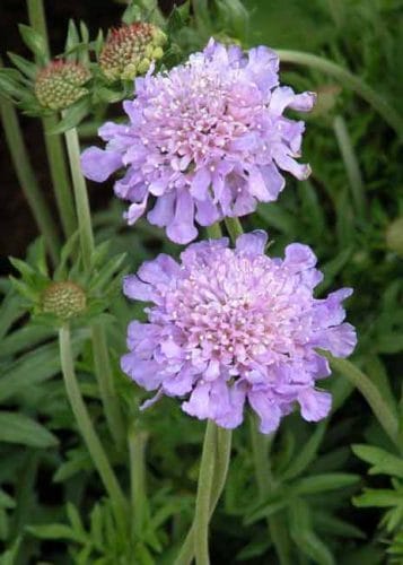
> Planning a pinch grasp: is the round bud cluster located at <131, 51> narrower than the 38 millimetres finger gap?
Yes.
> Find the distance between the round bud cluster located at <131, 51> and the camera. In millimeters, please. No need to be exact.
Roughly 469 millimetres.
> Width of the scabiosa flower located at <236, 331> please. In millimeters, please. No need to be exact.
Roughly 49 millimetres.
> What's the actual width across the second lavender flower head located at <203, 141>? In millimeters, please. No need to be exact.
Roughly 49 millimetres.
